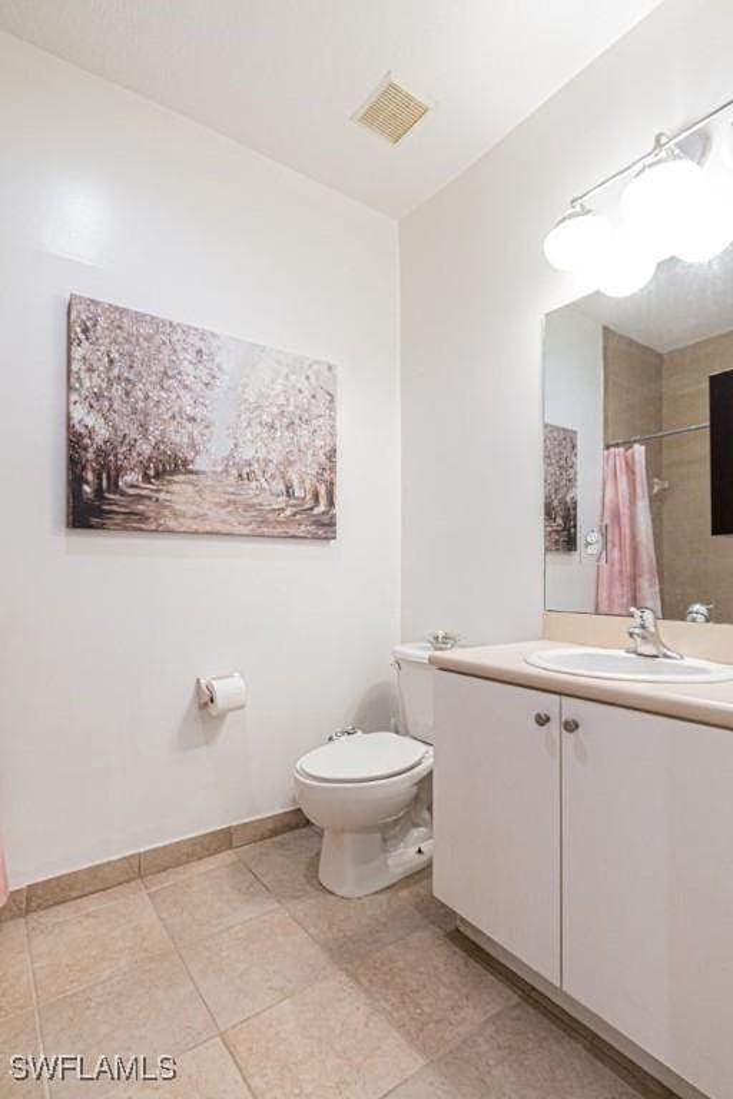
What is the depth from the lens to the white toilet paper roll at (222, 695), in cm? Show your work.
Opposite edges: (198, 695), (246, 695)
Physical size across the line of sight ≈ 16.5 cm
Apparent size = 246 - 198 = 48 px
Focal length ≈ 560 px
Depth = focal length × physical size / apparent size = 560 × 16.5 / 48 = 192.5 cm
